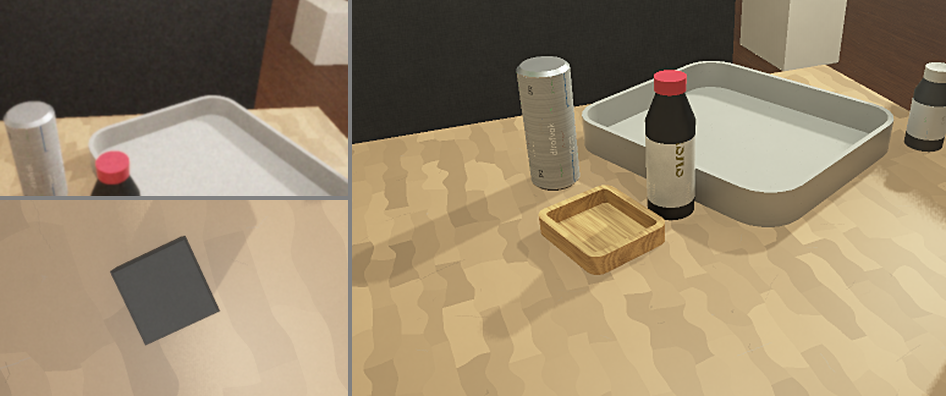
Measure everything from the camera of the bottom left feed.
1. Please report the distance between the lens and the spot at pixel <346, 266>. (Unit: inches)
Estimated at 8.1 in.
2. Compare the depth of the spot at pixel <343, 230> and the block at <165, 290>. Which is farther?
Farther: the spot at pixel <343, 230>
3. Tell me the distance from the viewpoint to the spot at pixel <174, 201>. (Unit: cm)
Roughly 19.8 cm from the viewpoint.
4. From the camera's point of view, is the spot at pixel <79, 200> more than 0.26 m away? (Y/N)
N.
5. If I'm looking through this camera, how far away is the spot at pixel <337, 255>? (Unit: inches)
8.0 in from the camera.
